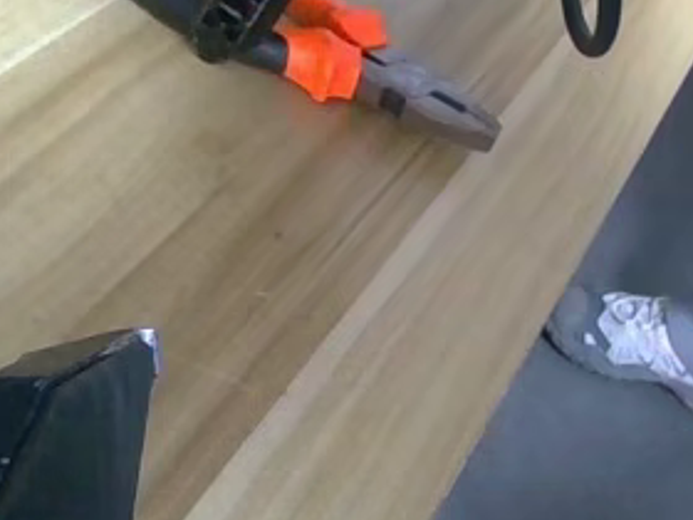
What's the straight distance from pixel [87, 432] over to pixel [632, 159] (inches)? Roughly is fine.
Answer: roughly 13 inches
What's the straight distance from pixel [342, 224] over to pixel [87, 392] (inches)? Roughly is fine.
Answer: roughly 10 inches
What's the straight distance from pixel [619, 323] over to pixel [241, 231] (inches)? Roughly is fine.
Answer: roughly 32 inches
